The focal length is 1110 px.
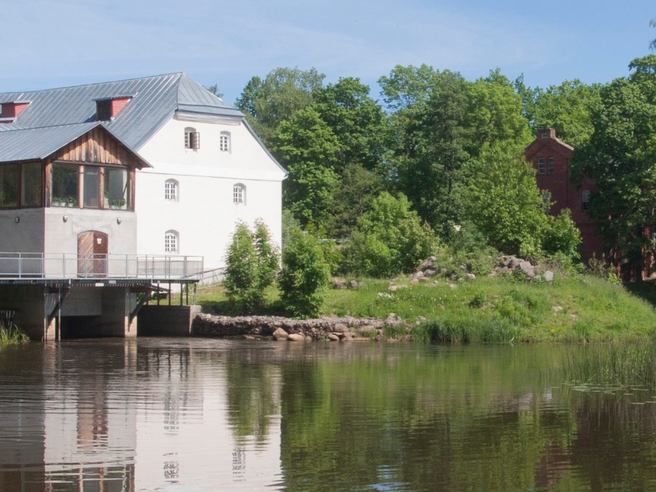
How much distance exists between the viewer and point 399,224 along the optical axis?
164 ft

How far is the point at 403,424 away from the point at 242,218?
117 feet

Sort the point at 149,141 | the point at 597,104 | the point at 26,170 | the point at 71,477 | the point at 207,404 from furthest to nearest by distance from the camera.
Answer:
the point at 597,104 > the point at 149,141 > the point at 26,170 > the point at 207,404 > the point at 71,477

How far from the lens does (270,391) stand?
74.4ft

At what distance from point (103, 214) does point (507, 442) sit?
27.9m

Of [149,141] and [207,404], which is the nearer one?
[207,404]

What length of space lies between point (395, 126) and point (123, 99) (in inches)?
1078

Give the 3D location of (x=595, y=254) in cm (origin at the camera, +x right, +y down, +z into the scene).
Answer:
(1531, 47, 6308)

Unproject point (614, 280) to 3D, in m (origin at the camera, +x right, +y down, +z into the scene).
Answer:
(12.30, 1.47, 47.22)

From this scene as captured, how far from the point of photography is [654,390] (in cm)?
2102

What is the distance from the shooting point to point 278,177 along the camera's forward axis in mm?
54131

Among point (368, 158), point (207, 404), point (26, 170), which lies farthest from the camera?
point (368, 158)

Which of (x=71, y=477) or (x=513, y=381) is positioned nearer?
(x=71, y=477)

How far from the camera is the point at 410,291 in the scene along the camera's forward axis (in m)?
43.4

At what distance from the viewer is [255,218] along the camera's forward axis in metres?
52.8

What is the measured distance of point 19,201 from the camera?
3959cm

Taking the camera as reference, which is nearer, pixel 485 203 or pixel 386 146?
pixel 485 203

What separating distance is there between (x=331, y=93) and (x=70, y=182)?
3670 cm

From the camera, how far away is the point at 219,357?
31817 millimetres

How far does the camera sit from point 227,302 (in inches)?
1734

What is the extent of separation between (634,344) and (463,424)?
688 inches

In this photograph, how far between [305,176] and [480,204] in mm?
17956

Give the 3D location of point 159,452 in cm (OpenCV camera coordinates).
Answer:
(-221, 270, 1459)
